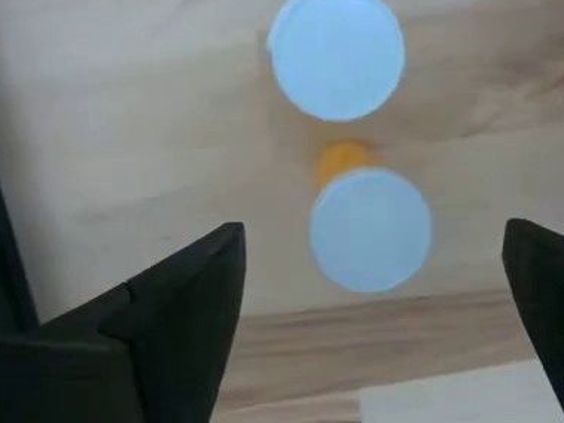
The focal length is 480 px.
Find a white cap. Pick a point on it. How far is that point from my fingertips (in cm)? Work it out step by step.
Where the fingertips would meet: at (375, 244), depth: about 11.0 cm
White cap: at (334, 42), depth: about 9.0 cm
Forward = object depth - fingertip depth = 9.0 - 11.0 = -2.0 cm
Right of the fingertips: about -0.9 cm
Down from the fingertips: about -4.1 cm
Straight-line distance = sqrt(forward^2 + right^2 + down^2) = sqrt((-2.0)^2 + (-0.9)^2 + (-4.1)^2) = 4.6 cm
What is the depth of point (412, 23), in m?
0.152
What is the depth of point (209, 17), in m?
0.147
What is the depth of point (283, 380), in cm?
17.0
